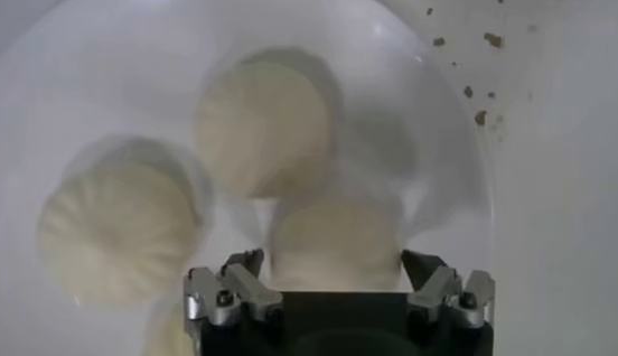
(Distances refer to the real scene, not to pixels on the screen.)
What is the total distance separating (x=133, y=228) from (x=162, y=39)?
0.362ft

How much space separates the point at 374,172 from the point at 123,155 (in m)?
0.15

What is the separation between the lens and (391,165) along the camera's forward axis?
0.24m

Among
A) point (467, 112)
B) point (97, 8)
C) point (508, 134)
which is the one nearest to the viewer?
point (97, 8)

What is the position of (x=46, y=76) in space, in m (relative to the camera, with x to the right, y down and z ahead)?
(-0.145, -0.056, 0.206)

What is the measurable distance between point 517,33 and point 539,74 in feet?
0.11

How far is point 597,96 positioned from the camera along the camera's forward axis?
263mm

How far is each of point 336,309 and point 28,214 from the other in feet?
0.61

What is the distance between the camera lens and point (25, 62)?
0.658 ft

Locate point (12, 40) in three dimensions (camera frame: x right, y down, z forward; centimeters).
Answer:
(-17.6, -8.2, 22.1)

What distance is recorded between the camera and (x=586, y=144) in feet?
0.87

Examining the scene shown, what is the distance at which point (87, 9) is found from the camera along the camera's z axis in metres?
0.20

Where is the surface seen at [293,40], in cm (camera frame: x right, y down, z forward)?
(-0.9, -8.4, 22.7)

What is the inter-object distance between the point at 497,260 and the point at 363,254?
0.10m

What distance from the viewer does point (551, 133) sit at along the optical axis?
0.26 m

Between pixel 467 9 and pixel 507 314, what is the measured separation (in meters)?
0.22

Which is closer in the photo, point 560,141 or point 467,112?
point 467,112

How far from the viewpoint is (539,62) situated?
0.847 feet

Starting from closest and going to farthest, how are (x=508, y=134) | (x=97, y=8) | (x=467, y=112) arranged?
(x=97, y=8) < (x=467, y=112) < (x=508, y=134)

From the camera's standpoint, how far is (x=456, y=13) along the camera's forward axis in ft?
0.82

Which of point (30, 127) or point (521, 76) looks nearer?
point (30, 127)

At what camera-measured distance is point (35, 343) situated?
0.22m

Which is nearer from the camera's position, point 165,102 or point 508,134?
point 165,102
